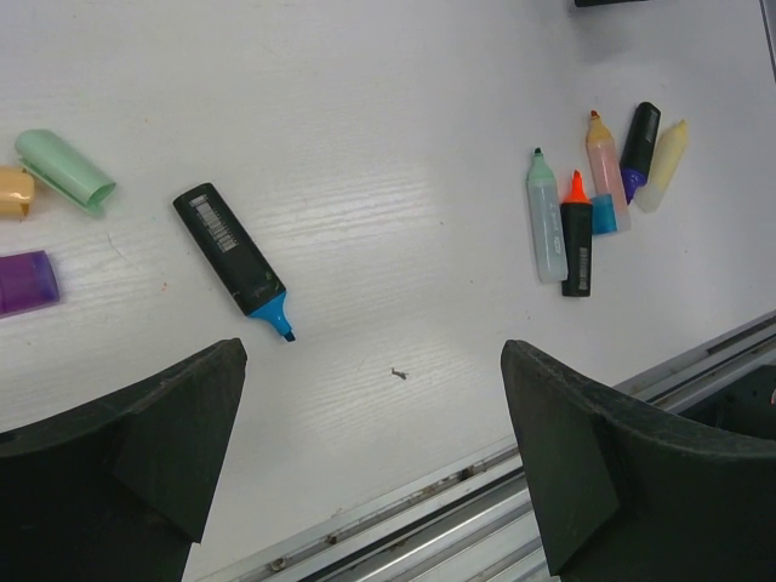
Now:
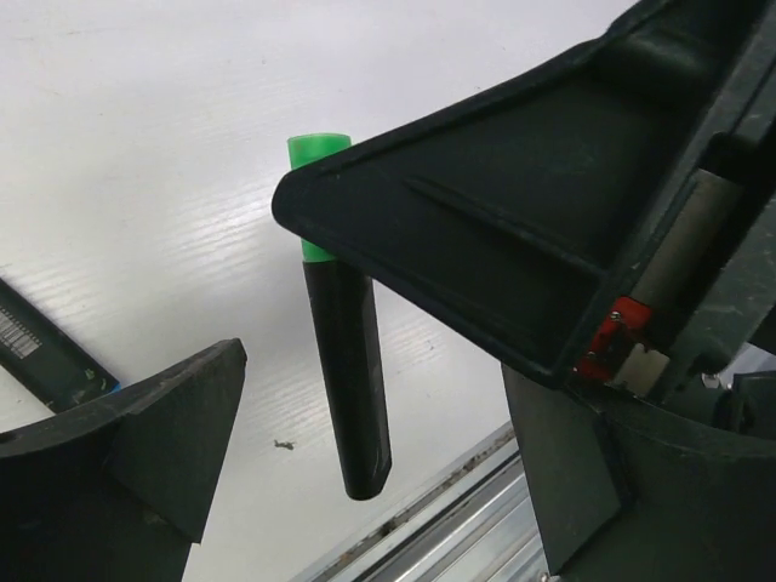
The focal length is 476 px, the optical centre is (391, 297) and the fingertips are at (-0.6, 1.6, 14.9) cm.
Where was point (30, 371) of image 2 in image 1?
[228, 264]
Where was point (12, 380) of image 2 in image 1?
[211, 269]
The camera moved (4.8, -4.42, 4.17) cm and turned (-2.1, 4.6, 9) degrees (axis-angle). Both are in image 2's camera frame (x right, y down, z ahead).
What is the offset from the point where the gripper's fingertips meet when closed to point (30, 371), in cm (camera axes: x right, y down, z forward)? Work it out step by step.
Match in image 1: (228, 264)
Lens distortion: small
With the camera's turn undone = (228, 264) rotated by (2.1, -4.6, -9) degrees = (179, 275)
Parallax in x = 179 - 30 = 149 px
Pixels from centre = 179 - 391 = -212 px
Depth = (focal length * move right - pixels from centre * move ahead) / parallax = (476 * 4.8 - (-212) * 4.17) / 149 = (2284.8 - (-884.04)) / 149 = 3168.84 / 149 = 21.3 cm
Right of the camera ~ -16.4 cm
Down from the camera ~ 3.3 cm
From the fingertips = (right, down, depth) - fingertips = (-16.4, 3.3, 21.3) - (-0.6, 1.6, 14.9) = (-15.8, 1.7, 6.4) cm
Between the fingers? no
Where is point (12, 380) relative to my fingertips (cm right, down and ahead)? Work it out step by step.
Match in image 1: (211, 269)
Lens distortion: small
With the camera's turn undone = (211, 269) rotated by (2.1, -4.6, -9) degrees = (162, 283)
Parallax in x = 162 - 12 = 150 px
Pixels from centre = 162 - 391 = -229 px
Depth = (focal length * move right - pixels from centre * move ahead) / parallax = (476 * 4.8 - (-229) * 4.17) / 150 = (2284.8 - (-954.93)) / 150 = 3239.73 / 150 = 21.6 cm
Right of the camera ~ -17.4 cm
Down from the camera ~ 3.8 cm
From the fingertips = (right, down, depth) - fingertips = (-17.4, 3.8, 21.6) - (-0.6, 1.6, 14.9) = (-16.8, 2.2, 6.7) cm
Between the fingers? no
